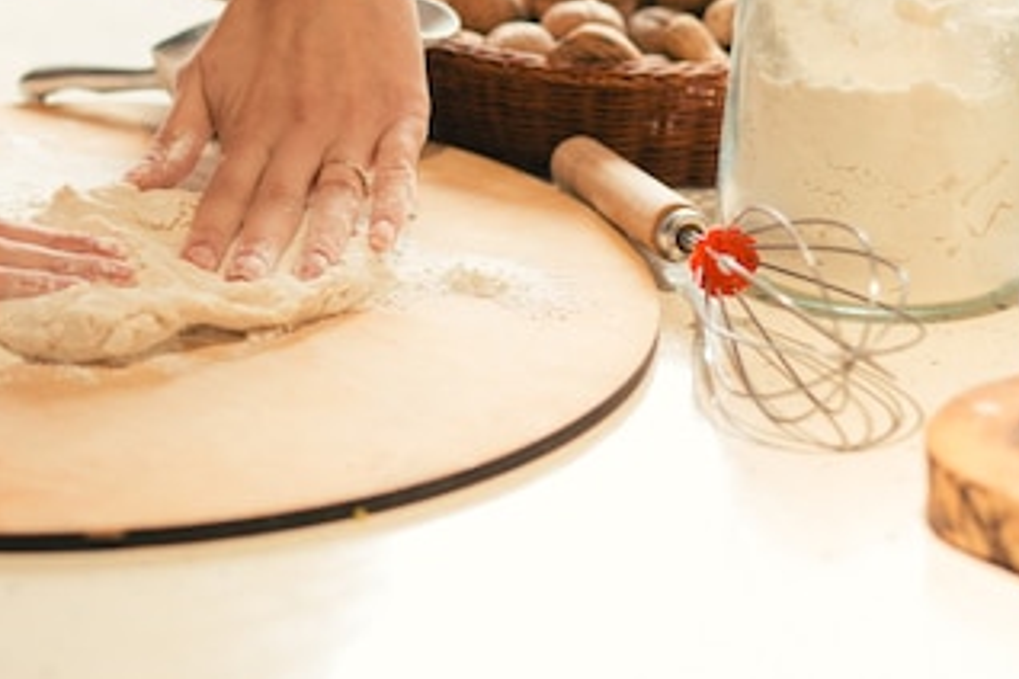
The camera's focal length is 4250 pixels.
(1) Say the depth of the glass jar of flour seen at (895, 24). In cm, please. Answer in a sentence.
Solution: The glass jar of flour seen at (895, 24) sits 160.0 cm from the camera.
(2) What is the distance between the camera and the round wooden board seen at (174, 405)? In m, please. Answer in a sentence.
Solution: Measured from the camera, the round wooden board seen at (174, 405) is 1.542 m away.
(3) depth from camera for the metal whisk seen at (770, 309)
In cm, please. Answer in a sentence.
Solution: The distance between the lens and the metal whisk seen at (770, 309) is 165.6 cm.
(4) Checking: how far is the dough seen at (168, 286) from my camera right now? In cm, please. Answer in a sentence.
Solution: The estimated depth of the dough seen at (168, 286) from the camera is 161.2 cm.
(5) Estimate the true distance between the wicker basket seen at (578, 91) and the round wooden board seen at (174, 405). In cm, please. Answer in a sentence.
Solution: As the crow flies, the wicker basket seen at (578, 91) to the round wooden board seen at (174, 405) is 30.0 cm.
